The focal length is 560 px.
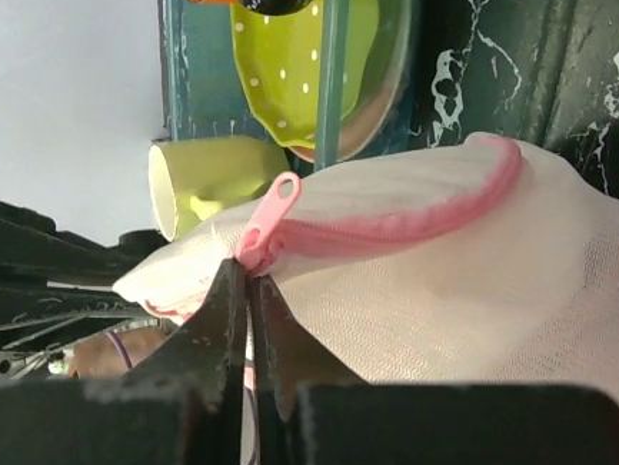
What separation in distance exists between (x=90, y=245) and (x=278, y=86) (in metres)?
0.271

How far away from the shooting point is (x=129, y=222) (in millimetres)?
924

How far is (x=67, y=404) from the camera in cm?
3.3

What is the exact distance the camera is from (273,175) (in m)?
0.473

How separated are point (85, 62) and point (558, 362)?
2.511 ft

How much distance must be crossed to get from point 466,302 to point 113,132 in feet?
2.532

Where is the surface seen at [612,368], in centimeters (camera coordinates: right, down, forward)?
(9.7, 4.3, 19.1)

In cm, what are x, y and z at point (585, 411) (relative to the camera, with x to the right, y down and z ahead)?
(1.6, 1.1, 3.5)

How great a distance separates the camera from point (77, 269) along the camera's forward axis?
19.6 centimetres

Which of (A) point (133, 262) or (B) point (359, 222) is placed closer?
(B) point (359, 222)

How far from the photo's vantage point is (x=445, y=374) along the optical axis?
0.561 feet

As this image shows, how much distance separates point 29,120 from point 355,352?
0.753m

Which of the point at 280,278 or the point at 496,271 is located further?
the point at 496,271

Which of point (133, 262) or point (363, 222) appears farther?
point (133, 262)

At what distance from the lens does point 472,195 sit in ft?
0.565

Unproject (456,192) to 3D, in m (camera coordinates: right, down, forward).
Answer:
(0.043, -0.012, 0.170)

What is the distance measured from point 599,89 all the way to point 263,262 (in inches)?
7.51

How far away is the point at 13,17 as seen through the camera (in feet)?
2.279

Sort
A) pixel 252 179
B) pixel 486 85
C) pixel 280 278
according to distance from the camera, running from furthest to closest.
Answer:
pixel 252 179 > pixel 486 85 > pixel 280 278

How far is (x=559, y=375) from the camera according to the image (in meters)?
0.182

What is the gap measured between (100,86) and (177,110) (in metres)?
0.378

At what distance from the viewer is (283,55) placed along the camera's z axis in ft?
1.406

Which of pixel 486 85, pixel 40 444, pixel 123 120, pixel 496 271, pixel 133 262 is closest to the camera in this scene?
pixel 40 444
